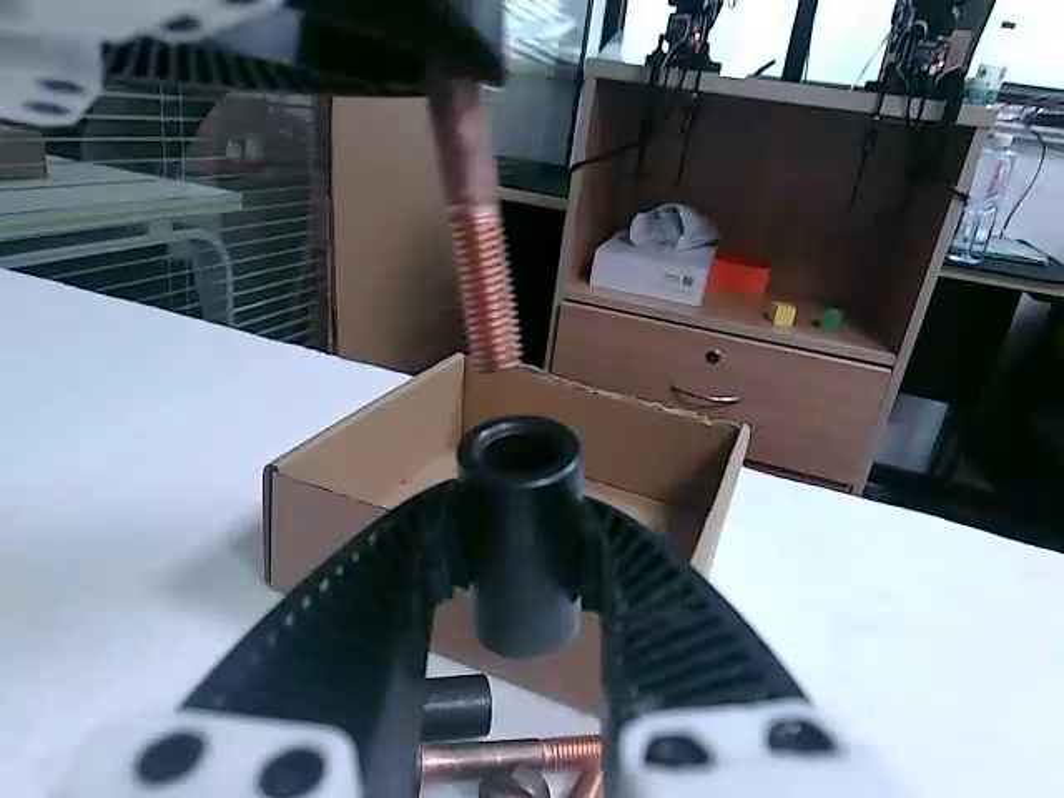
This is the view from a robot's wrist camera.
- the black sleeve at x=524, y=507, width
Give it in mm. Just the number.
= 20
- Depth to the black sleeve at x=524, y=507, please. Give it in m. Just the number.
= 0.118
